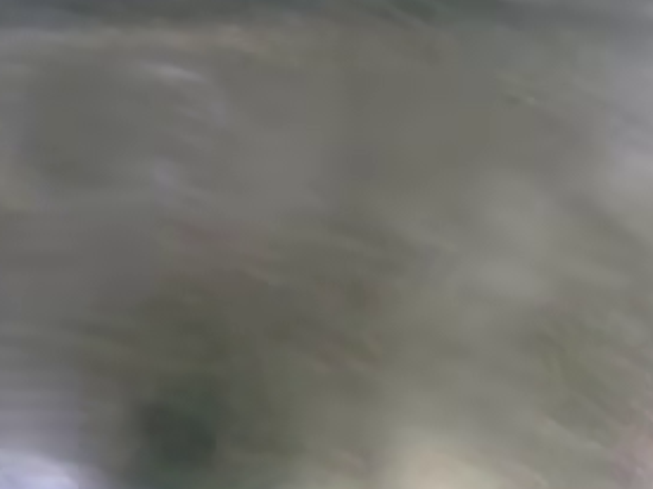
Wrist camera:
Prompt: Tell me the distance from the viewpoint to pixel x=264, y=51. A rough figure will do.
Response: 27 centimeters

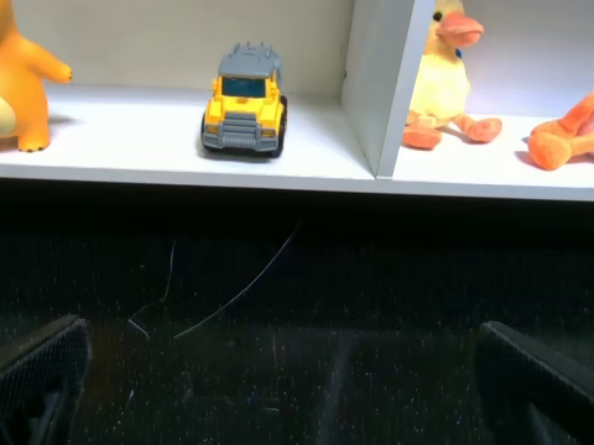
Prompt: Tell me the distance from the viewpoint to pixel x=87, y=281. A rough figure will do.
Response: 31 centimeters

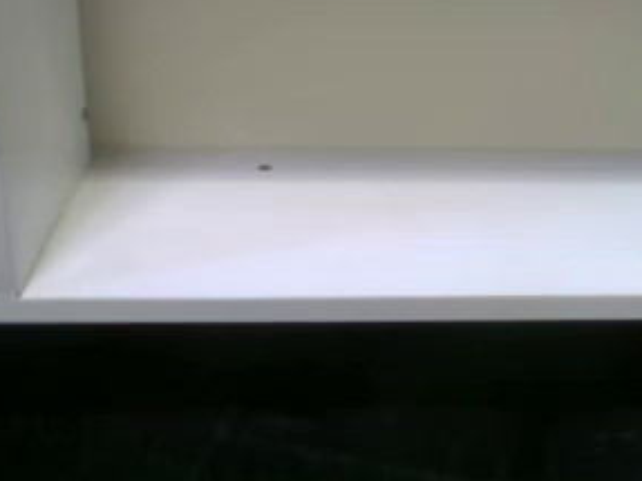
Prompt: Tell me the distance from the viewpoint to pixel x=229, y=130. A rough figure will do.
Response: 47 centimeters

